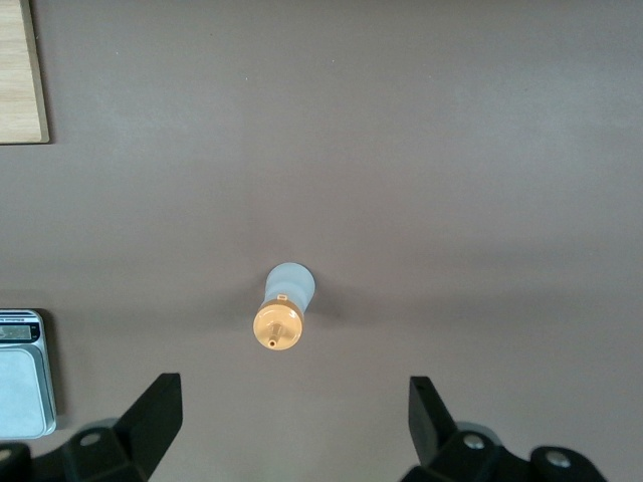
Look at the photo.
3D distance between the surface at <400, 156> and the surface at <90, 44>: 442 millimetres.
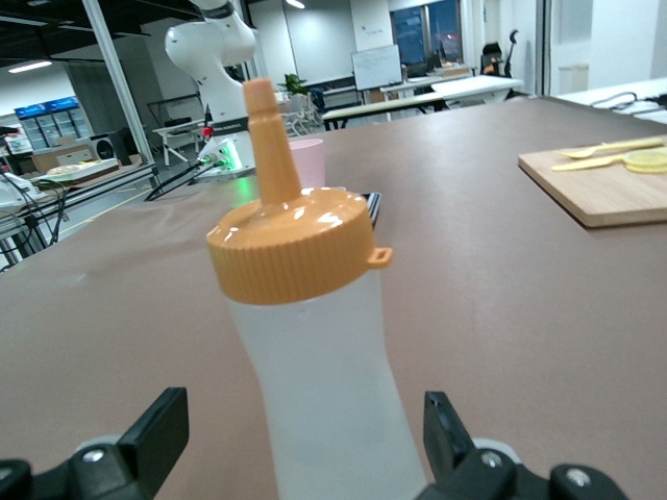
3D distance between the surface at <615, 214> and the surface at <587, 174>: 164 millimetres.
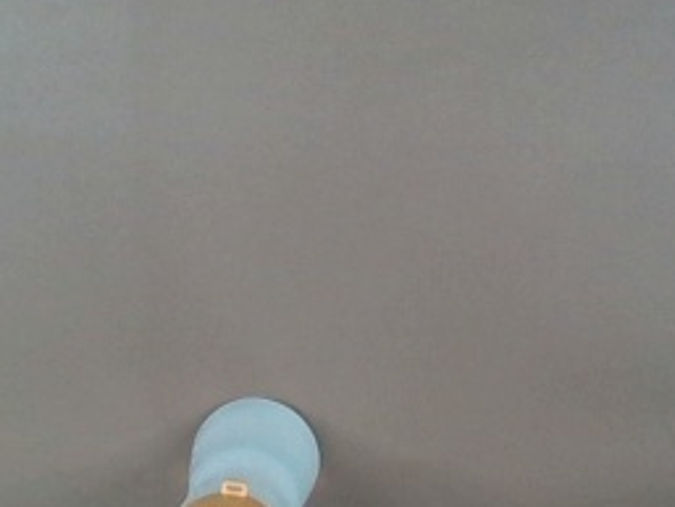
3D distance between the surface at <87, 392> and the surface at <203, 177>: 136 millimetres.
